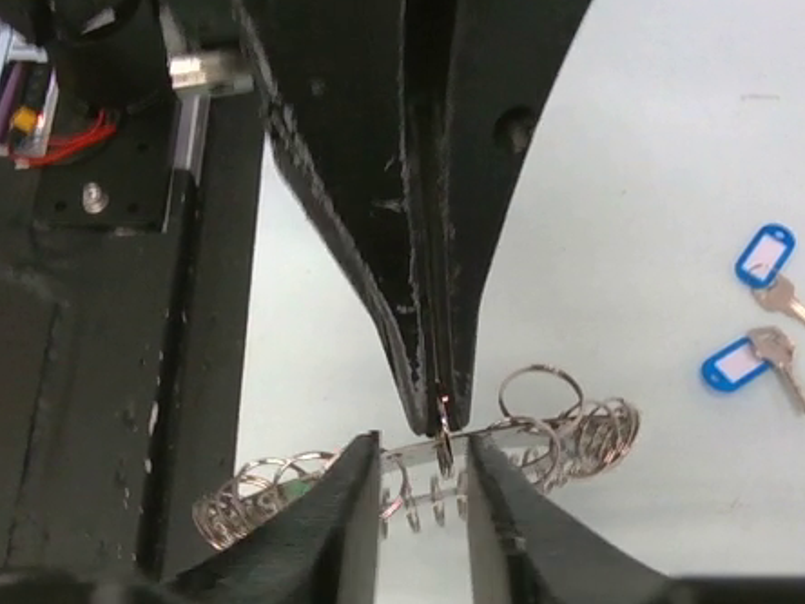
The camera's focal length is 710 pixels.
approach-axis distance from fingertips to the blue-tagged key at (x=773, y=245): 9.3 in
left or right from the fingertips to the blue-tagged key at (x=773, y=245): Right
